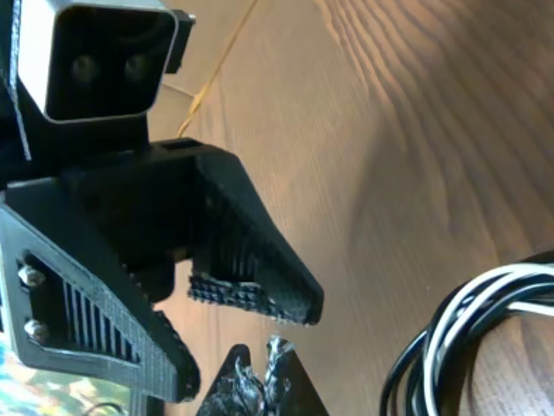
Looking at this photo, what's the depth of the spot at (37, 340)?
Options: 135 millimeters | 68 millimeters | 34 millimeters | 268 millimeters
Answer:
135 millimeters
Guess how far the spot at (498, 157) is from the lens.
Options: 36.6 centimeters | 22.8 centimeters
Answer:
22.8 centimeters
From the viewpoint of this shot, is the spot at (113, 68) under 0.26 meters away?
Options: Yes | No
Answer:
Yes
